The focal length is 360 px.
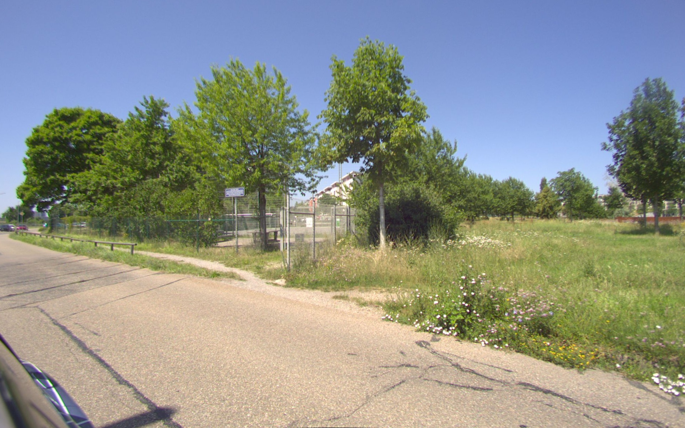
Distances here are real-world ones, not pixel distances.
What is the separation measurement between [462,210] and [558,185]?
4019cm

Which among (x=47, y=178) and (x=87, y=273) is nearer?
(x=87, y=273)

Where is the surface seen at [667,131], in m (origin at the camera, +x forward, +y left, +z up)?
(20.35, -18.90, 4.52)

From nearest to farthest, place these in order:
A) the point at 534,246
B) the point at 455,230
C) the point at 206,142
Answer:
the point at 534,246
the point at 455,230
the point at 206,142

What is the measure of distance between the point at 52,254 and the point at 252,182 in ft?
35.5

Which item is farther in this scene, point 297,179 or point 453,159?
point 453,159

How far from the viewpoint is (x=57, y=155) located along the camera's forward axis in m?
36.4

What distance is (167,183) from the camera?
27002 mm

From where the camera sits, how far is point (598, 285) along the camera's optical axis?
19.4 ft

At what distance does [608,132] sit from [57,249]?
111 feet

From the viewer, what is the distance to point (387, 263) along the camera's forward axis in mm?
8495

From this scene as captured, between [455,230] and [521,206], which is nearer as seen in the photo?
[455,230]

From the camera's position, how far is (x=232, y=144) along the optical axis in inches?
660

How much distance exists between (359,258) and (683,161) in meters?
23.6

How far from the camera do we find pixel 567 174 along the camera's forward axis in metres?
47.1

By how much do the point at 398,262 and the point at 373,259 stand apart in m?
1.44

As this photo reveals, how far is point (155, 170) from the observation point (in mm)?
30283

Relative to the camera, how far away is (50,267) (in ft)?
39.6

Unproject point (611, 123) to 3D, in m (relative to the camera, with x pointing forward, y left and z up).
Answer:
(22.62, -17.42, 5.54)

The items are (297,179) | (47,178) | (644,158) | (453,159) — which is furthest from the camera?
(47,178)

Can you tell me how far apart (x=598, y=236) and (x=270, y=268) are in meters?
19.7

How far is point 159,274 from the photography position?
1007cm

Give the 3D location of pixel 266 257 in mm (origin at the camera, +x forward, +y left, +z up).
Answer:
(13658, 2703, -1671)
